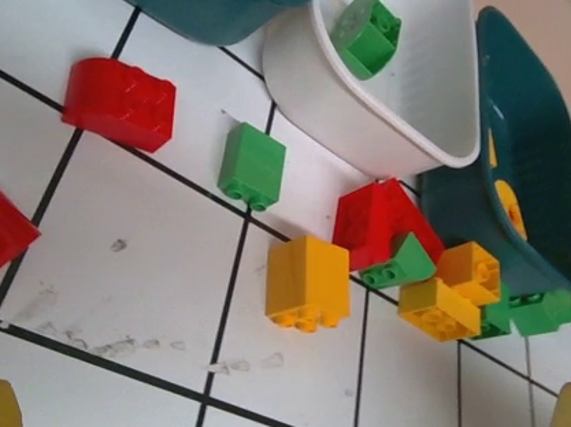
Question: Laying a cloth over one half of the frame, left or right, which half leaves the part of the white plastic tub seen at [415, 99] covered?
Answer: right

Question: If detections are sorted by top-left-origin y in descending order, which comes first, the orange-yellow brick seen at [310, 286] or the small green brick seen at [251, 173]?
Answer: the orange-yellow brick

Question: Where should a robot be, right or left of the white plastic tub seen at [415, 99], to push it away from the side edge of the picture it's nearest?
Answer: right

